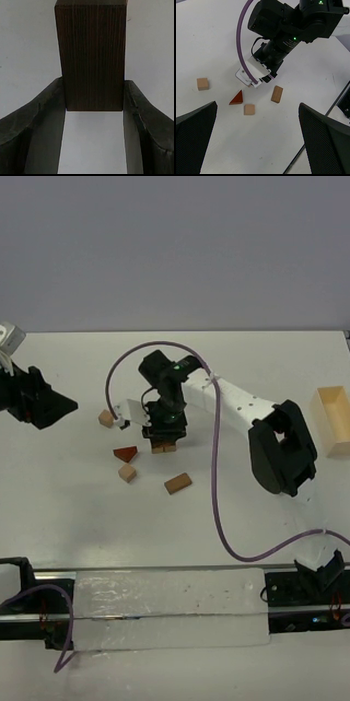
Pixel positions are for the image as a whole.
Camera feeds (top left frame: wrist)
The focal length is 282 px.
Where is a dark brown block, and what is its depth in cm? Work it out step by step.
Position in the image: (90, 43)
Edges: (59, 46), (124, 46)
Size in the image = 124 - 59 = 65 px
Physical size ≈ 3.0 cm
Depth = focal length · physical size / size in the image = 282 · 3.0 / 65 = 13.0 cm
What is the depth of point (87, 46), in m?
0.128
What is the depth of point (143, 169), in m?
0.067
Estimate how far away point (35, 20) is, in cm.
18.1
